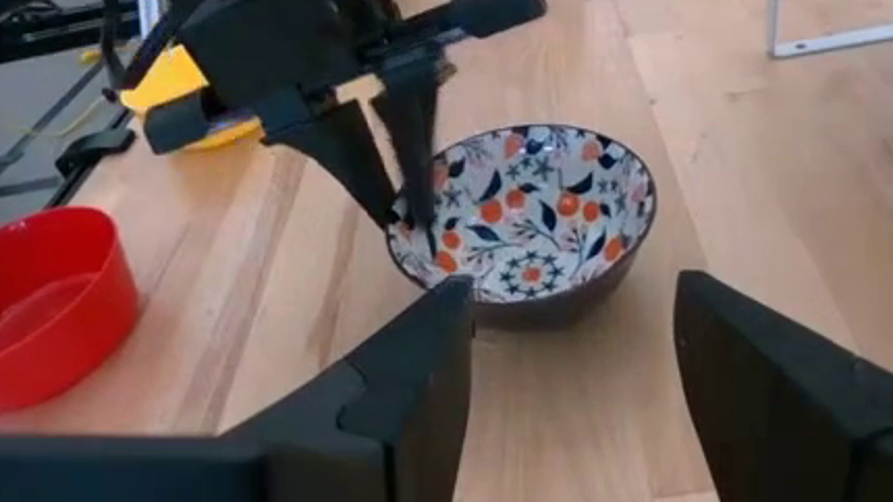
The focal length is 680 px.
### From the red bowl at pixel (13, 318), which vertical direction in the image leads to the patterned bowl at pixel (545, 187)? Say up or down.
up

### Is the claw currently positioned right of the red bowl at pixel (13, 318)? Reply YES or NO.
YES

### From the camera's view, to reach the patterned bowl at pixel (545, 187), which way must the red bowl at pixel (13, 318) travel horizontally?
right

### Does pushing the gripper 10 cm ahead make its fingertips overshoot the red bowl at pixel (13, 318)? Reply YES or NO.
NO

